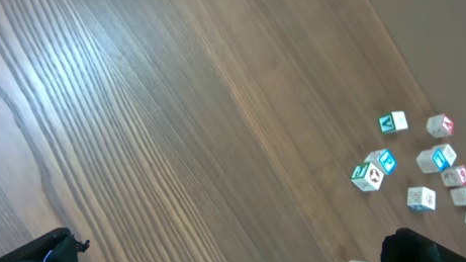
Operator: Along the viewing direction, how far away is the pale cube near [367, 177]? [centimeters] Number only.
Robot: 47.3
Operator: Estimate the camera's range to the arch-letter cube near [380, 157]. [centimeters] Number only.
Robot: 49.6
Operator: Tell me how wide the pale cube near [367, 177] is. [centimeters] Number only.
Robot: 4.1
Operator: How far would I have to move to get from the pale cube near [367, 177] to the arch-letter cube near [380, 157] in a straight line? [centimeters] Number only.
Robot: 4.6
